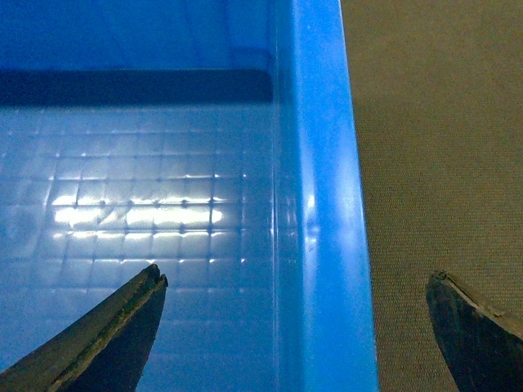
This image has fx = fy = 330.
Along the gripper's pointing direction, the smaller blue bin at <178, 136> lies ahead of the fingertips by 18 cm.
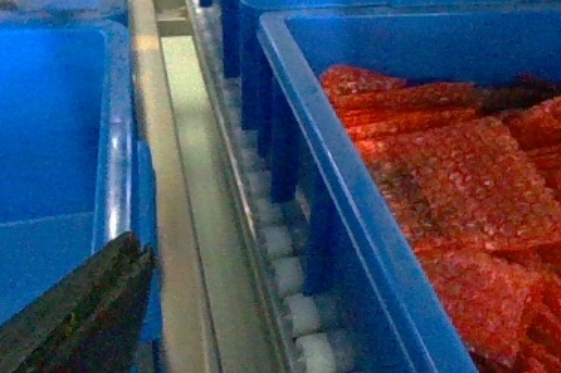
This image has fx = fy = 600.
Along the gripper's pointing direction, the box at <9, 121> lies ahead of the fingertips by 27 cm.
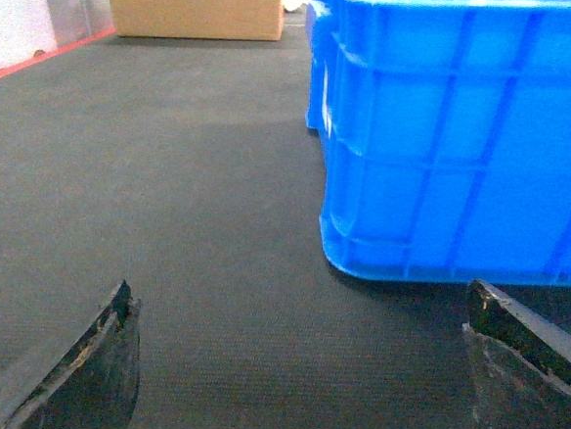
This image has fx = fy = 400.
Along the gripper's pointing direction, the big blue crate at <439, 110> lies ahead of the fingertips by 12 cm.
